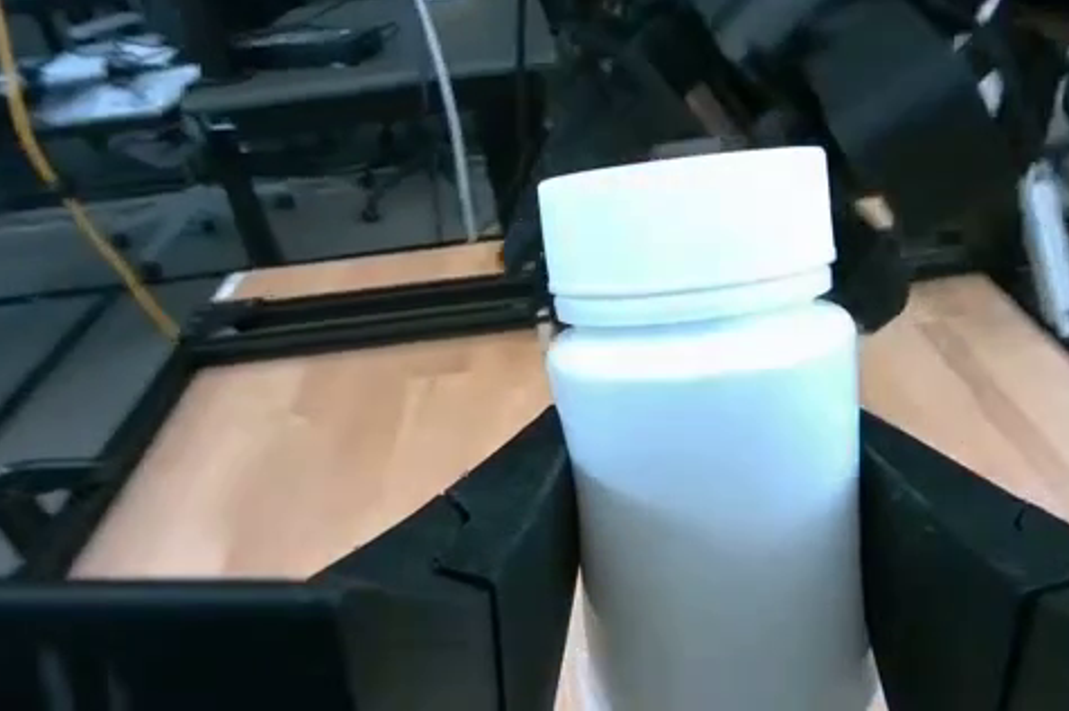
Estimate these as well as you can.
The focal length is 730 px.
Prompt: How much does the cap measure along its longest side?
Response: 3.3 centimetres

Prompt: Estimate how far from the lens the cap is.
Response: 7.7 centimetres

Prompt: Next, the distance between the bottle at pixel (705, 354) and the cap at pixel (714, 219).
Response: 1.4 centimetres

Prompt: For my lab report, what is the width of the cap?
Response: 1.4 centimetres

